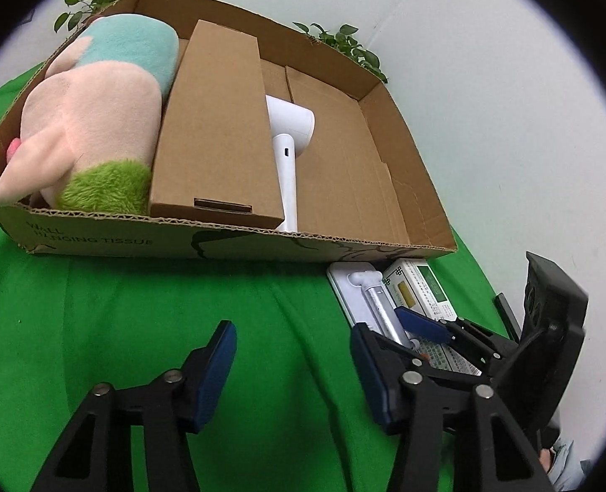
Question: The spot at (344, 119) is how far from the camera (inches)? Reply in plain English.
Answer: The camera is separated from the spot at (344, 119) by 14.7 in.

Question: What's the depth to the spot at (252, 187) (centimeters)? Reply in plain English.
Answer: Measured from the camera, the spot at (252, 187) is 14.1 cm away.

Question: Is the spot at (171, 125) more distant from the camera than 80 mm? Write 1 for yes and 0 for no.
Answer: 1

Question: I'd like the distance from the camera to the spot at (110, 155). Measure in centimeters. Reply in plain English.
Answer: The spot at (110, 155) appears at a camera distance of 8.8 cm.

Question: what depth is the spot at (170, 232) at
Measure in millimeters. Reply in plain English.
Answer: Seen from the camera, the spot at (170, 232) lies at a depth of 112 mm.

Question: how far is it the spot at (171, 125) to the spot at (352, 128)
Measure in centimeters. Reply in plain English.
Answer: The straight-line distance between the spot at (171, 125) and the spot at (352, 128) is 32.2 cm.

